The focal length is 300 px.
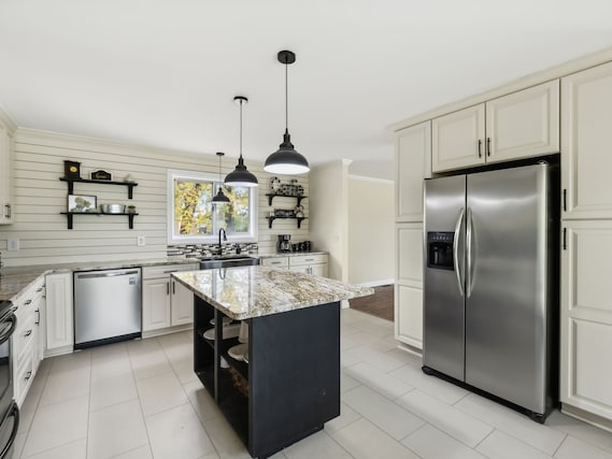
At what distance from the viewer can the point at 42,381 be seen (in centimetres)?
275

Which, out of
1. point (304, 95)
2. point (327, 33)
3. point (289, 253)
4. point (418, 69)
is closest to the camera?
point (327, 33)

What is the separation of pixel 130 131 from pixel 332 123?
229 centimetres

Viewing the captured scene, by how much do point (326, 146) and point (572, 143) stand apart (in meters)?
2.67

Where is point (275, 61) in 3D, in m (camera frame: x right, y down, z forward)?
(-0.20, -1.13, 2.03)

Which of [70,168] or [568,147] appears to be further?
[70,168]

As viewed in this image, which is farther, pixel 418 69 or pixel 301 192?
pixel 301 192

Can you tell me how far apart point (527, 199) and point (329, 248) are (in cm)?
338

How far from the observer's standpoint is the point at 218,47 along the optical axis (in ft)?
6.21

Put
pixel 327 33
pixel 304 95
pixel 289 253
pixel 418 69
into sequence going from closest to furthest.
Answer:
pixel 327 33 < pixel 418 69 < pixel 304 95 < pixel 289 253

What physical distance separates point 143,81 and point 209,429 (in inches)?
100

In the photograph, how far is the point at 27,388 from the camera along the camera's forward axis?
242 cm

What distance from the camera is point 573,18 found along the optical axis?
1.55 m

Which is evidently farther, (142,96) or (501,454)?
(142,96)

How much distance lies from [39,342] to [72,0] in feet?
9.57

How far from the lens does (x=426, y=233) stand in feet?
8.74

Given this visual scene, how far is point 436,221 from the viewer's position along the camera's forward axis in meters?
2.58

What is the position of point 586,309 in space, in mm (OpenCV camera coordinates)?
(1887, 534, 1946)

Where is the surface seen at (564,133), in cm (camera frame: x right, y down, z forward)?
(180, -67, 202)

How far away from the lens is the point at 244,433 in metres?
1.86

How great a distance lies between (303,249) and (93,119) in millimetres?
3439

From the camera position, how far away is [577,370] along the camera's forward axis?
198 centimetres

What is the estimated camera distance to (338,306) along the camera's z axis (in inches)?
80.2
